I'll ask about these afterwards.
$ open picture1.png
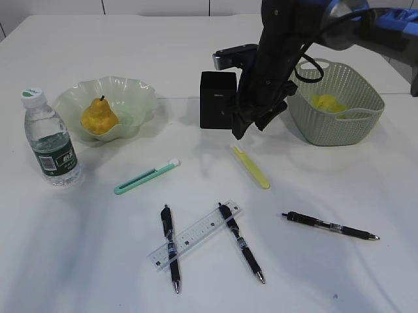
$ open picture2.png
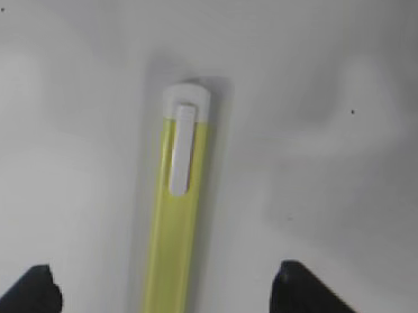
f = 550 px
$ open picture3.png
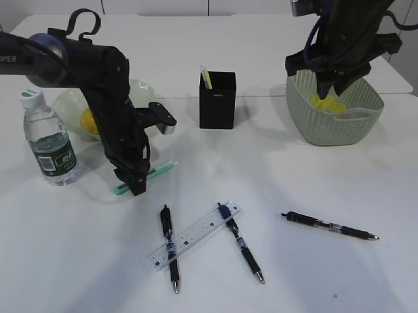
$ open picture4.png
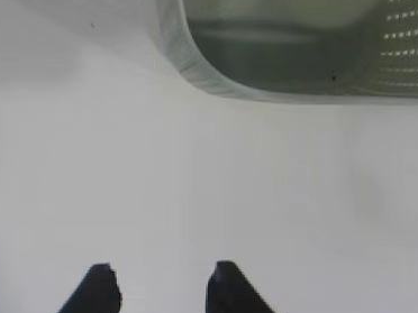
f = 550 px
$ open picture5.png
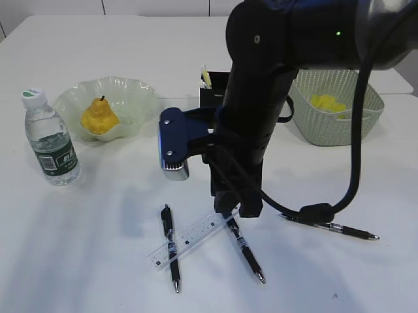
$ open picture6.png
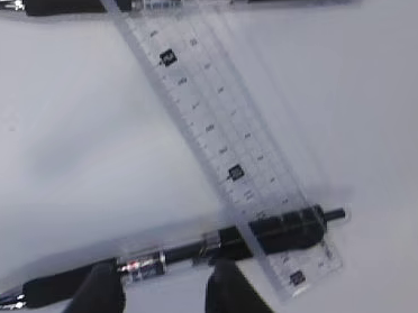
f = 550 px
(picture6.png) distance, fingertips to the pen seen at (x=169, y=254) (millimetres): 105
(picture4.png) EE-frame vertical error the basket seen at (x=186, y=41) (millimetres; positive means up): 29
